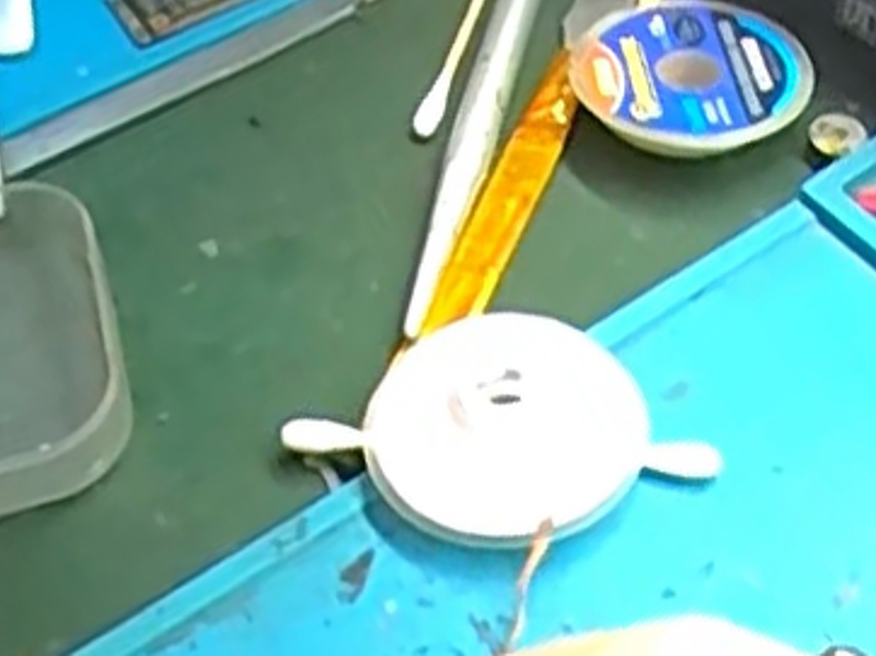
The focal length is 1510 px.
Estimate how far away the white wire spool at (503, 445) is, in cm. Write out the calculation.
Edges: (360, 429), (650, 429)
True size ≈ 4.7 cm
Apparent size = 650 − 360 = 290 px
Depth = focal length × true size / apparent size = 1510 × 4.7 / 290 = 24.5 cm
